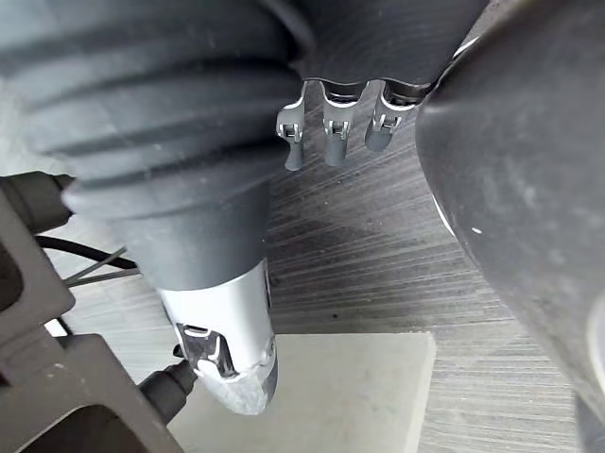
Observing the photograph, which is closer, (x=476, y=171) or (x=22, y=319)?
(x=476, y=171)

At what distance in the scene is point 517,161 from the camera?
0.079 meters

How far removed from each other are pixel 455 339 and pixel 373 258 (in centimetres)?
26.4

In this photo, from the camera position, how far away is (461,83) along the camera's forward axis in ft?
0.254

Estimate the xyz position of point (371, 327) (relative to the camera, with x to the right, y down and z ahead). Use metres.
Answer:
(0.209, 0.251, 0.780)

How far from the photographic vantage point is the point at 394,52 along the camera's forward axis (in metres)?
0.066

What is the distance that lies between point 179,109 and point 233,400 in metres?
0.079

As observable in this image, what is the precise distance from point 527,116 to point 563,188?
0.072 feet

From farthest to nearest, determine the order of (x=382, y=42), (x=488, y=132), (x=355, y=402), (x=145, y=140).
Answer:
1. (x=355, y=402)
2. (x=488, y=132)
3. (x=382, y=42)
4. (x=145, y=140)

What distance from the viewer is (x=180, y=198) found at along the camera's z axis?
0.043m

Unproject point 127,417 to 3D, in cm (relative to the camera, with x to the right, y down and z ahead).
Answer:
(-15.8, 17.0, 26.6)

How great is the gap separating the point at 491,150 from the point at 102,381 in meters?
0.327

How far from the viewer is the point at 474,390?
0.698 metres

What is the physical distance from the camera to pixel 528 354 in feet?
1.957

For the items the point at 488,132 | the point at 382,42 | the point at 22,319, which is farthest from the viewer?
the point at 22,319

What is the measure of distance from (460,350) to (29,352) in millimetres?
770

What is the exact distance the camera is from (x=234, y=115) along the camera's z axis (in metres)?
0.045

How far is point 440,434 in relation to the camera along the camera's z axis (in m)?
0.812

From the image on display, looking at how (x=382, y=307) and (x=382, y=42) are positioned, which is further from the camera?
(x=382, y=307)

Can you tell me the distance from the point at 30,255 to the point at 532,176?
300 millimetres

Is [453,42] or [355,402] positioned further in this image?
[355,402]

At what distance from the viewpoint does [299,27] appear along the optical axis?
56 mm

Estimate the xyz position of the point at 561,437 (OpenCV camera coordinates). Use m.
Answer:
(0.605, 0.460, 0.630)
